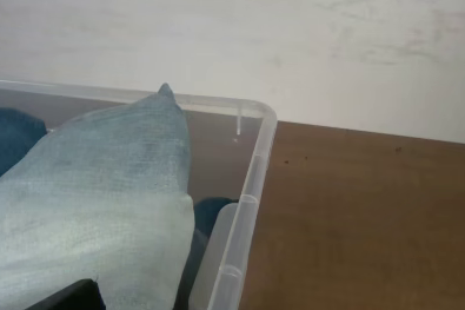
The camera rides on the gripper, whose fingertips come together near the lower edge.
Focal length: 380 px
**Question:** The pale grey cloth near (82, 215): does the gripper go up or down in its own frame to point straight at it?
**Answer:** down

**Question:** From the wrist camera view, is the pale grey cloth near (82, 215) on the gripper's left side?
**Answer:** yes

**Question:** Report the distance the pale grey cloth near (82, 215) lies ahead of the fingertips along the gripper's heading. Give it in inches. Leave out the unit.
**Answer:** 4.1

